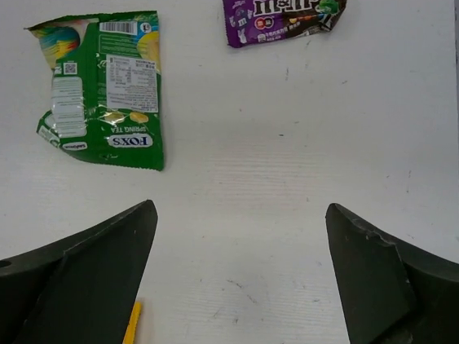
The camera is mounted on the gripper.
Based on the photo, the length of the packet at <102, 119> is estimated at 15.5 centimetres.
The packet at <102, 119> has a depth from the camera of 31.4 centimetres.
